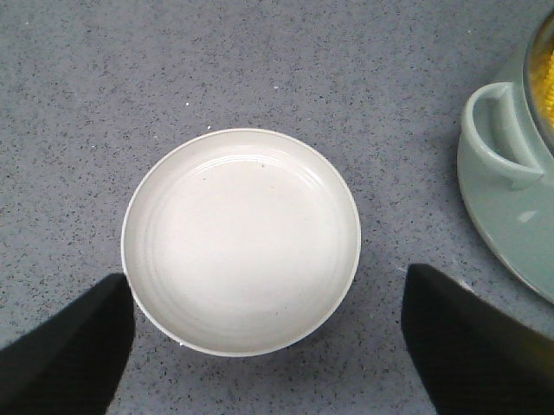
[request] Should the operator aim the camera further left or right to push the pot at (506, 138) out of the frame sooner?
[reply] left
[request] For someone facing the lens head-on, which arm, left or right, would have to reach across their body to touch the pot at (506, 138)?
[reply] right
